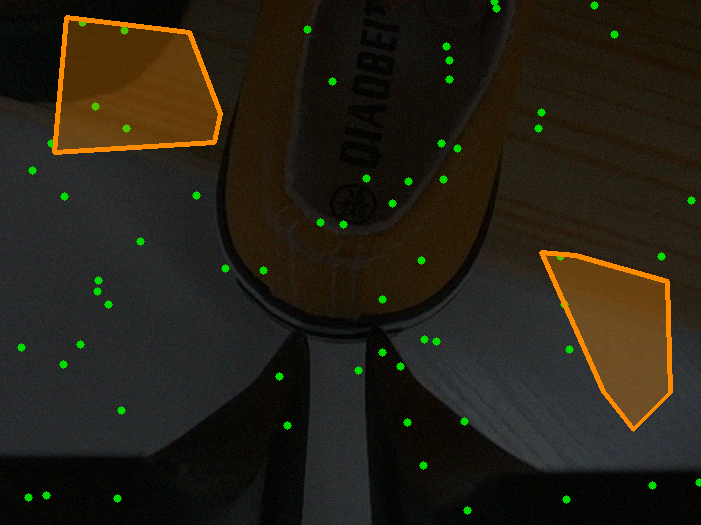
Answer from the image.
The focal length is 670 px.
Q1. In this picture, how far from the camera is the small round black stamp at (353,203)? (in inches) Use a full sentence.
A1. The small round black stamp at (353,203) lies at roughly 5.2 inches from the camera.

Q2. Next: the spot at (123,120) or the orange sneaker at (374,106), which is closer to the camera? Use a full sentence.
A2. The nearer to the camera, of the spot at (123,120) and the orange sneaker at (374,106), is the orange sneaker at (374,106).

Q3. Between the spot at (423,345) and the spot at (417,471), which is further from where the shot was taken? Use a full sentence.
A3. Measured from the camera, the farther of the spot at (417,471) and the spot at (423,345) is the spot at (423,345).

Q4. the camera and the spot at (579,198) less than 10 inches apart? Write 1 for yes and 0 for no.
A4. 1

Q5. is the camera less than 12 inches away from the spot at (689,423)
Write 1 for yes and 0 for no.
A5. 1

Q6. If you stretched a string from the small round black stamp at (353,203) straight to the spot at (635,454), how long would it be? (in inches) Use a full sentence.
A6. The estimated distance from the spot at (635,454) to the small round black stamp at (353,203) is 5.0 inches.

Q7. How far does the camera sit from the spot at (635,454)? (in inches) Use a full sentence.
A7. The distance from the camera to the spot at (635,454) is 7.8 inches.

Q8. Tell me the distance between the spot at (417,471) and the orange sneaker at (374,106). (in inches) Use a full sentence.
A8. The direct distance between the spot at (417,471) and the orange sneaker at (374,106) works out to 3.3 inches.

